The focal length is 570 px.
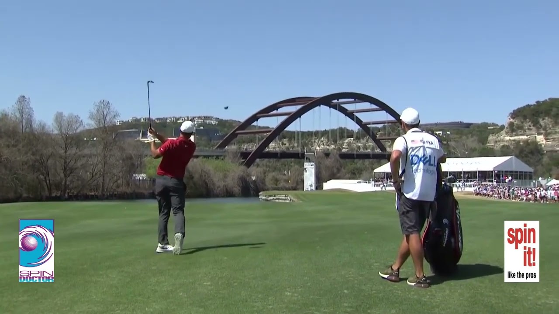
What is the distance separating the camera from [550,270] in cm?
670

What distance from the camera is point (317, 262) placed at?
7.34 metres

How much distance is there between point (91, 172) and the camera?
235ft

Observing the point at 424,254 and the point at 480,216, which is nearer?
the point at 424,254

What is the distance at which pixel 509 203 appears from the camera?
25.3m

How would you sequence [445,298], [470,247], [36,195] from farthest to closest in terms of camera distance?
[36,195], [470,247], [445,298]

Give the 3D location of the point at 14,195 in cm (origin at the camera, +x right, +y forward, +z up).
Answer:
(-2844, 6078, -410)

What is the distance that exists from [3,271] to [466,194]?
1721 inches

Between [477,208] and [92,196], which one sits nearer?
[477,208]

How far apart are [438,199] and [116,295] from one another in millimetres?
3607

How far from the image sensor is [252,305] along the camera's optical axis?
16.9 feet

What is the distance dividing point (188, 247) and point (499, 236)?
554 centimetres

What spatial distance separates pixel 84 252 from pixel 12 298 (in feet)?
9.32

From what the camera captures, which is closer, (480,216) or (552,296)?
(552,296)

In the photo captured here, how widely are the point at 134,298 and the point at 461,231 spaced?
3748 mm

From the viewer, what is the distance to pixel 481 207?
22344 mm

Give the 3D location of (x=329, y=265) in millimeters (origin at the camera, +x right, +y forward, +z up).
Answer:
(636, 7152, -1369)

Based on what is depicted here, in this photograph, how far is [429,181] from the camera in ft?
19.9

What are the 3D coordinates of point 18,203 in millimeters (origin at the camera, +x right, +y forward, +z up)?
(-12063, 26172, -2147)

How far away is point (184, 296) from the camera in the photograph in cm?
551

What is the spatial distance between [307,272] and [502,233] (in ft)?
18.2

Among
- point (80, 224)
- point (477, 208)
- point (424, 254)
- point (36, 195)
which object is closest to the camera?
point (424, 254)

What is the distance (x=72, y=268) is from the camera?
7.06 metres
